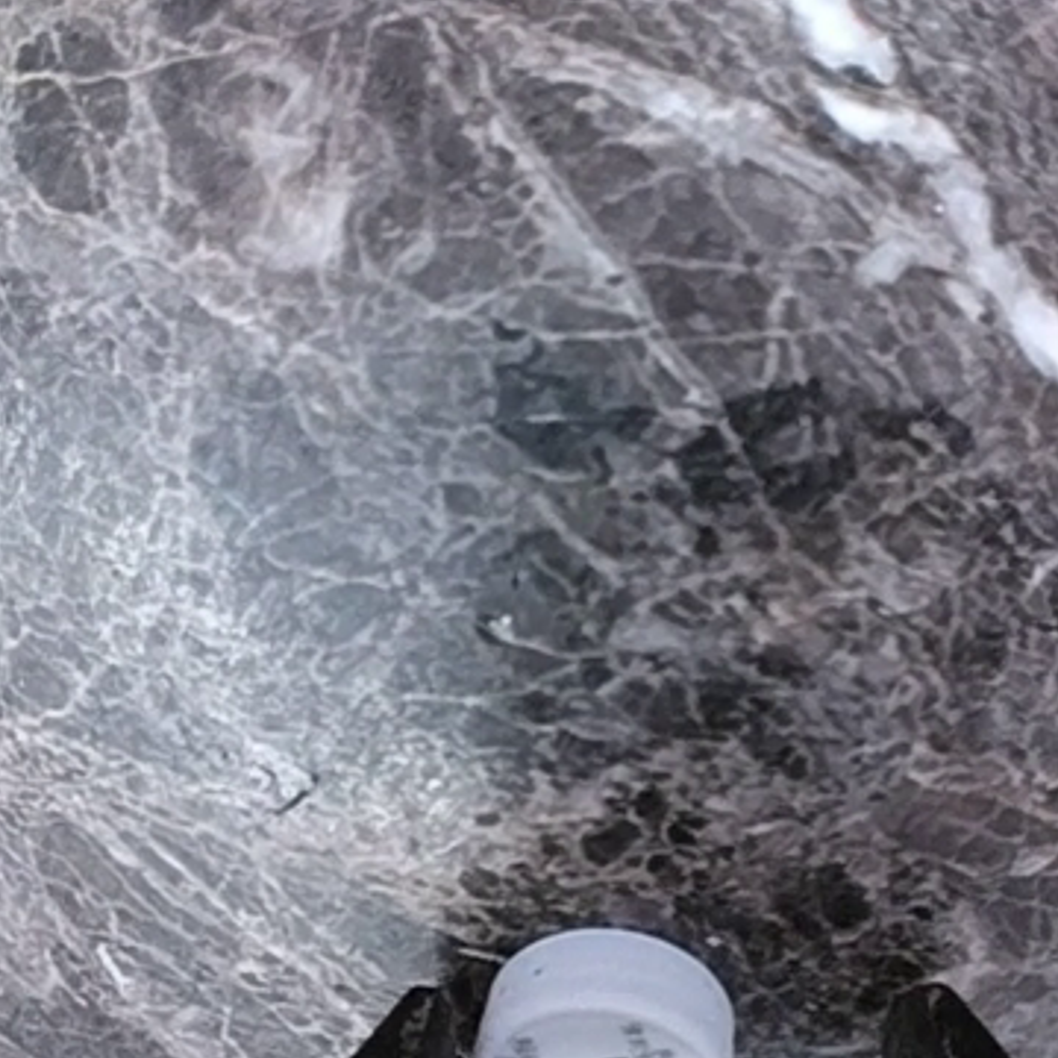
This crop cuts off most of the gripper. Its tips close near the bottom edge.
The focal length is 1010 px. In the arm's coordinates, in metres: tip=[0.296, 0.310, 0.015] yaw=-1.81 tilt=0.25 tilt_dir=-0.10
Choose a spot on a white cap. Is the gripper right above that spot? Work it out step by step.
White cap: pixel (603, 1044)
Spot straight below the gripper: (676, 1036)
Offset right in the picture ≈ -0.007 m
Offset up in the picture ≈ 0.007 m
Picture right, in the arm's axes = (cos(yaw), sin(yaw)) = (cos(-1.81), sin(-1.81)) = (-0.237, -0.972)
Picture up, in the arm's axes = (-sin(yaw), cos(yaw)) = (0.972, -0.237)
Move = offset right × picture right + offset up × picture up = -0.007 × (-0.237, -0.972) + 0.007 × (0.972, -0.237) = (0.008, 0.005) m
New position = tip + move = (0.296, 0.310) + (0.008, 0.005) = (0.304, 0.315) m
Distance to move = √(0.008² + 0.005²) = 0.009 m
Lined up (within 0.02 m)? 0.009 < 0.02, so yes
